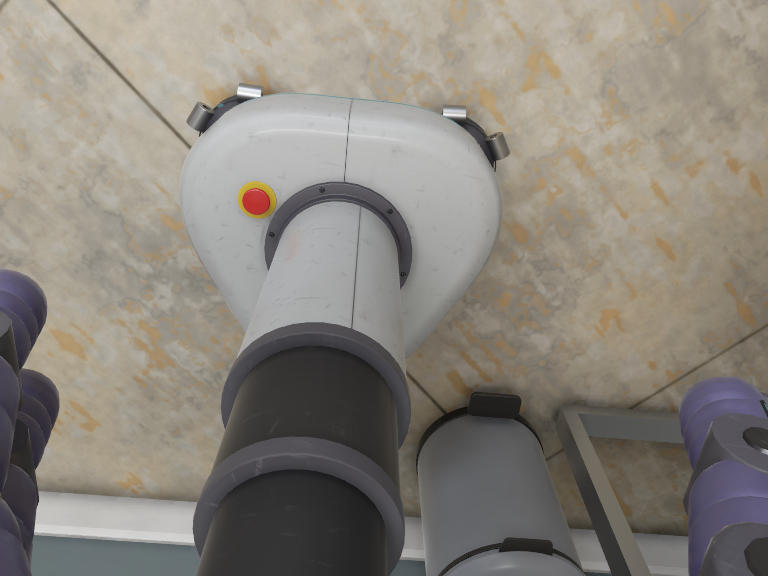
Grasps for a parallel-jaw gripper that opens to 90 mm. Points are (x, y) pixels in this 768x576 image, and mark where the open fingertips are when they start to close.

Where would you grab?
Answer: [[254, 177], [259, 220]]

